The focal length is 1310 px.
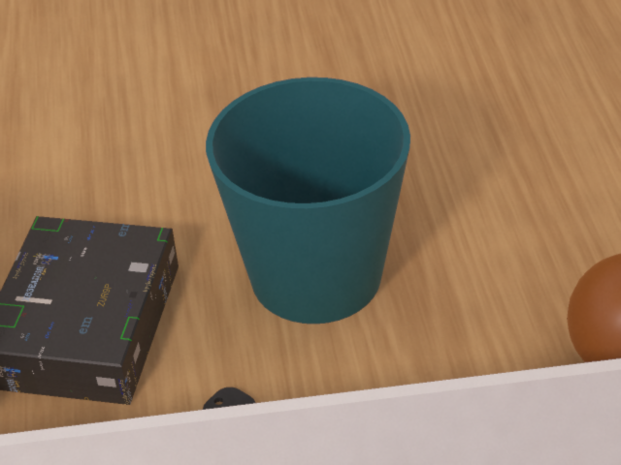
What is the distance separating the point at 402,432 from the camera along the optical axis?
48.3 cm

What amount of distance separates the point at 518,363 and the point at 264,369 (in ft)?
0.368

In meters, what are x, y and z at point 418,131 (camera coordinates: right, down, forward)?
(0.057, -0.054, 0.693)

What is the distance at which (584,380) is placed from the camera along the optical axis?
47.5 centimetres

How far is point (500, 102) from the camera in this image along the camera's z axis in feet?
2.323

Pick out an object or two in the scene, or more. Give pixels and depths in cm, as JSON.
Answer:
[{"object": "cup", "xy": [310, 165], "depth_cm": 61.6}]

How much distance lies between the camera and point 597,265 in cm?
54.9

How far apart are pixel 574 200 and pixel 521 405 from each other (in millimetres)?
194

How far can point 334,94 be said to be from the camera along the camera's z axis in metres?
0.592

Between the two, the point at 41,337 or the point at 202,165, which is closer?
the point at 41,337

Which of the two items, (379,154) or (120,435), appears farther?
(379,154)

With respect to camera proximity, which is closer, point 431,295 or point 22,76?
point 431,295

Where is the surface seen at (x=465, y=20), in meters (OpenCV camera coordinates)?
(0.091, -0.124, 0.765)

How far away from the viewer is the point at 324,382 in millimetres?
572

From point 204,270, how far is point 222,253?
14mm

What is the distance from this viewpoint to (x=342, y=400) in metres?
0.468

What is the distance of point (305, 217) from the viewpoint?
0.534 meters

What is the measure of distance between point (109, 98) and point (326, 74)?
4.80 inches
